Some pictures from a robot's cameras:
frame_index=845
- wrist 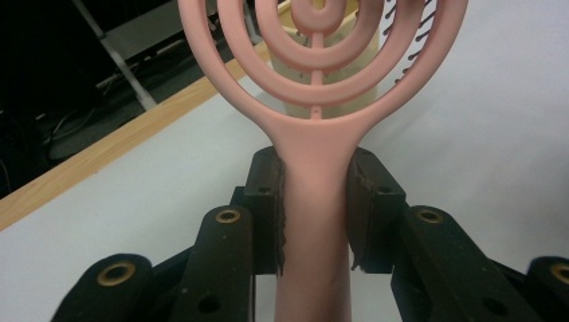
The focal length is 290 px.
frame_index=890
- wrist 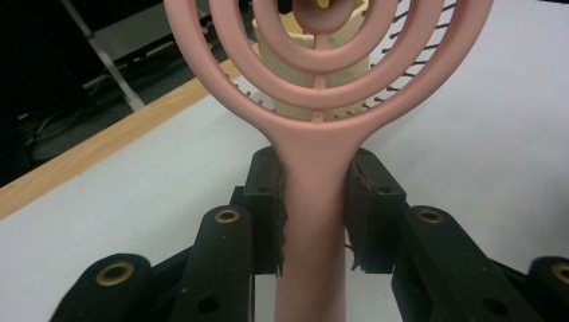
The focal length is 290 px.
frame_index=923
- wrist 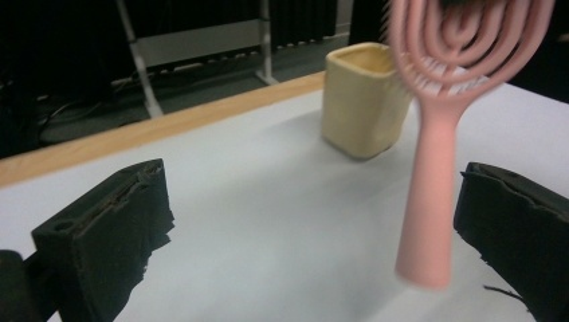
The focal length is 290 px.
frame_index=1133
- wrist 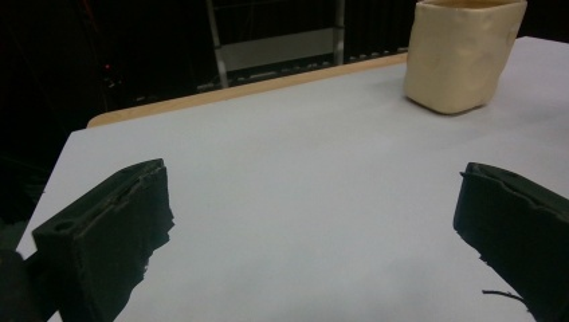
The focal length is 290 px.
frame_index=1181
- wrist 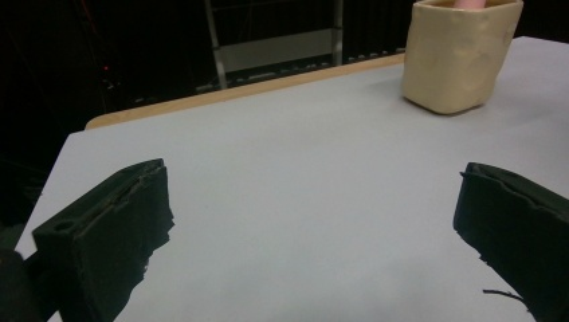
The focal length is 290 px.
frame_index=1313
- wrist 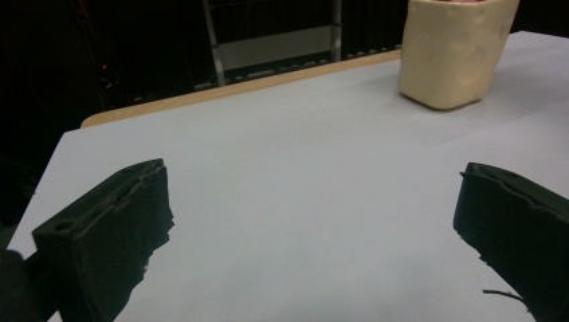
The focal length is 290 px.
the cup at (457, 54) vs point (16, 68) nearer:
cup at (457, 54)
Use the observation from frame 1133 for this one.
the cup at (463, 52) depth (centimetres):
28.7
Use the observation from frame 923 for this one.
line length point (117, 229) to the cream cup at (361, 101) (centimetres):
27.8
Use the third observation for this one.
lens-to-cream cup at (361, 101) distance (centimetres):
30.4
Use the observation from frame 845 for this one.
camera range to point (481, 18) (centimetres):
38.1
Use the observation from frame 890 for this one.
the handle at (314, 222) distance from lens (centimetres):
9.2
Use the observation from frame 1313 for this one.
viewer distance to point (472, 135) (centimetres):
28.9
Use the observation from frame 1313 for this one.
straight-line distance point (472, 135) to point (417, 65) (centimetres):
9.7
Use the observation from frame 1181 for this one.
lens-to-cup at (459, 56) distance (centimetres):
28.9
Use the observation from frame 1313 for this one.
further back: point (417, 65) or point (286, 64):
point (286, 64)
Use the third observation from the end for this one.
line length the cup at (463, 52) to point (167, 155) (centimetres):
31.6
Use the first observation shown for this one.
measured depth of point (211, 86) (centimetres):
45.2
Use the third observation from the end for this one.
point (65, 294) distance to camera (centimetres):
5.7
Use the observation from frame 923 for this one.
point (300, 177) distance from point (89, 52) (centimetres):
149.2
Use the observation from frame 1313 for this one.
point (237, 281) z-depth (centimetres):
17.9
